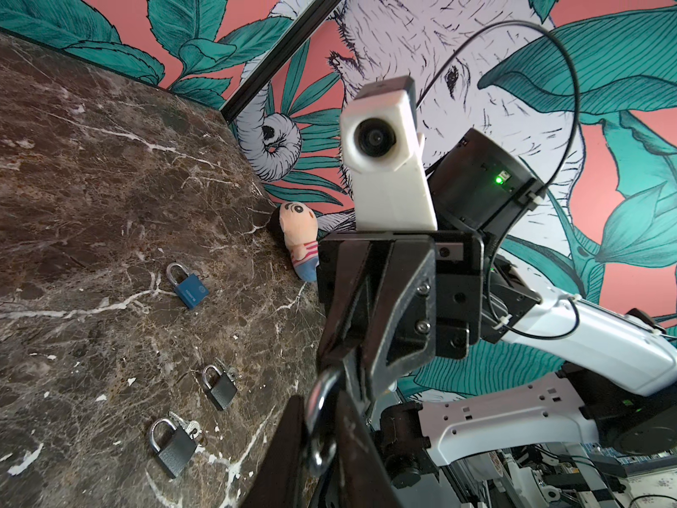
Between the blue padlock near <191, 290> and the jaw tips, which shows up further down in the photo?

The jaw tips.

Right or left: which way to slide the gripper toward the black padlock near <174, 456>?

Left.

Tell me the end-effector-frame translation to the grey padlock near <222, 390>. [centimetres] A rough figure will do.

Left 11 centimetres, down 22 centimetres and forward 18 centimetres.

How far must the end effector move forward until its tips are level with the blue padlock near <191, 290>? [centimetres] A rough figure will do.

26 centimetres.

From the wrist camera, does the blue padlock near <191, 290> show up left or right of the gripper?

Left.

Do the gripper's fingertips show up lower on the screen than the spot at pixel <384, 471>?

No.

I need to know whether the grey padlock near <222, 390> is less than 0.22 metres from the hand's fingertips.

No.

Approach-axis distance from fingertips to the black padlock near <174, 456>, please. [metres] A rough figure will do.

0.10 metres.

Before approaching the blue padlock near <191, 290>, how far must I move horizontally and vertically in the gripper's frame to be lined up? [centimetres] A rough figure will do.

Left 17 centimetres and down 14 centimetres.

